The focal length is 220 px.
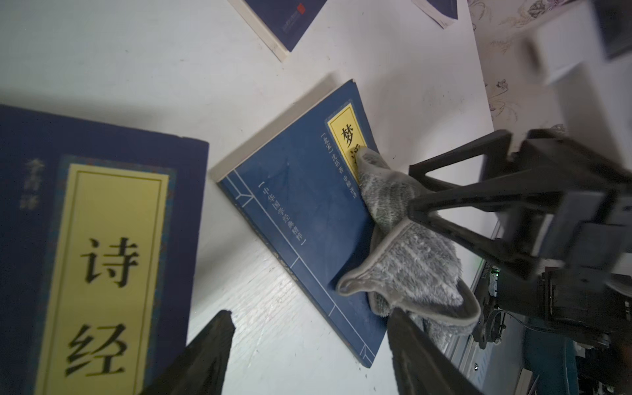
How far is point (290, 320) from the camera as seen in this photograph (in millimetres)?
157

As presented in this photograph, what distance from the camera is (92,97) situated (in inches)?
4.00

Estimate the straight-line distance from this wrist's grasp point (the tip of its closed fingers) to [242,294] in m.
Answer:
0.06

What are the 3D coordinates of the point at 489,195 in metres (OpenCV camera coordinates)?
(0.108, 0.000, 0.135)

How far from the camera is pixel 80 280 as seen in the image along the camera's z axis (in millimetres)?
79

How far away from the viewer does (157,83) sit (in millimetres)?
117

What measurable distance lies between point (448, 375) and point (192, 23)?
0.622 ft

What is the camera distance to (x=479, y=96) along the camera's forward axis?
44.7 centimetres

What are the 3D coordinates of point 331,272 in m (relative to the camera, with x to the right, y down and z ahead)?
(0.015, 0.059, 0.181)

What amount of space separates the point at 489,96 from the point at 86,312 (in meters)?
0.75

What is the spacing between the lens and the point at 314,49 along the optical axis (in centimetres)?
18.4

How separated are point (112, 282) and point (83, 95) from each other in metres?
0.08

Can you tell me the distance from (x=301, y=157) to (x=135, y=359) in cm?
13.3

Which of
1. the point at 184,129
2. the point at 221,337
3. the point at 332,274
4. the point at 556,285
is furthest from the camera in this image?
the point at 556,285

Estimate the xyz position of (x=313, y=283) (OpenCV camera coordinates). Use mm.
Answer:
(0, 63, 169)

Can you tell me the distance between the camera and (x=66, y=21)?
9.7 cm

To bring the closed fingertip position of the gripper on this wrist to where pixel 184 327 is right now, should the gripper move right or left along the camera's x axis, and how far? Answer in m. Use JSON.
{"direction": "left", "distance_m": 0.052}

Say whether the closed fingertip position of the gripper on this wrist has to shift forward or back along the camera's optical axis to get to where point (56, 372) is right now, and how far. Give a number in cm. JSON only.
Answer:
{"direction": "back", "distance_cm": 2.0}

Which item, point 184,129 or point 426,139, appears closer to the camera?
point 184,129

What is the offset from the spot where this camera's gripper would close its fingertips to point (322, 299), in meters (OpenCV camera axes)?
(0.007, 0.026, 0.078)

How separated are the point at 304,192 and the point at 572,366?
68.7cm

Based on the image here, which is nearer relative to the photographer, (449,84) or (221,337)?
(221,337)

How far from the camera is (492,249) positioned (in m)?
0.15

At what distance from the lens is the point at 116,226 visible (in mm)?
84

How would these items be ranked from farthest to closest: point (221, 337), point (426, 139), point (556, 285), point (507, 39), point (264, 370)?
point (507, 39) → point (556, 285) → point (426, 139) → point (264, 370) → point (221, 337)

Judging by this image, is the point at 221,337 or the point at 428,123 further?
the point at 428,123

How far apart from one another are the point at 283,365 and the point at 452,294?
142 mm
